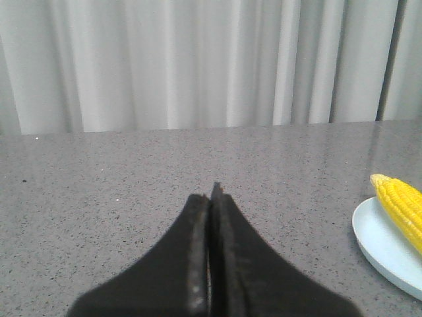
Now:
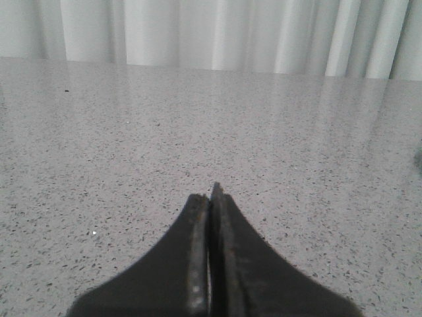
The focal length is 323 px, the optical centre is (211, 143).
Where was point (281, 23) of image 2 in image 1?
[228, 84]
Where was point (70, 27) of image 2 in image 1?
[22, 104]
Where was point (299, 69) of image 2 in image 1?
[249, 122]
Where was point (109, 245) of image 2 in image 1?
out of view
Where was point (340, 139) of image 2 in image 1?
[284, 213]
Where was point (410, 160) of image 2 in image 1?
[343, 232]
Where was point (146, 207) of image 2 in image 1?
out of view
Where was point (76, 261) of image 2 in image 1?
out of view
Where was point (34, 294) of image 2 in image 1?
out of view
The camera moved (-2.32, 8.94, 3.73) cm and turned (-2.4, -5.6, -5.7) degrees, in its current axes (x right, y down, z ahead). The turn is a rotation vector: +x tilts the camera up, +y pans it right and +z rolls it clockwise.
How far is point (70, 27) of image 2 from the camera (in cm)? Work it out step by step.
In image 1: (22, 104)
Lens distortion: small
Without the rotation = (22, 104) rotated by (2.4, 5.6, 5.7) degrees = (66, 76)
Parallax in y = 76 - 27 = 49 px
Pixels from centre = 76 - 143 = -67 px
Depth = (focal length × move down - pixels from centre × move ahead) / parallax = (323 × 8.94 - (-67) × 3.73) / 49 = (2887.62 - (-249.91)) / 49 = 3137.53 / 49 = 64.0 cm
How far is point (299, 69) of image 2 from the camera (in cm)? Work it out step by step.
In image 1: (249, 122)
Lens distortion: small
Without the rotation = (249, 122) rotated by (2.4, 5.6, 5.7) degrees = (284, 113)
Parallax in y = 113 - 69 = 44 px
Pixels from centre = 113 - 143 = -30 px
Depth = (focal length × move down - pixels from centre × move ahead) / parallax = (323 × 8.94 - (-30) × 3.73) / 44 = (2887.62 - (-111.9)) / 44 = 2999.52 / 44 = 68.2 cm
